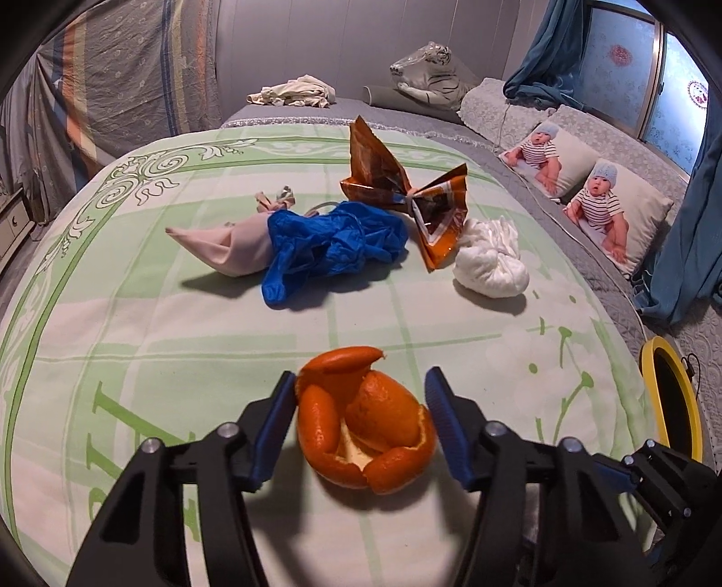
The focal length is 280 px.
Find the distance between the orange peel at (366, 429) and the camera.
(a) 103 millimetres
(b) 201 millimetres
a
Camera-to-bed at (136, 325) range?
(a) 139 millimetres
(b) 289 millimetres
a
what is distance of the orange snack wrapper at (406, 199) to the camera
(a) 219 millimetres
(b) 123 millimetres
a
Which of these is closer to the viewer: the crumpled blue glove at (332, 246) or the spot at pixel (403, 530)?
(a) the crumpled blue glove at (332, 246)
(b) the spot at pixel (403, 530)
b
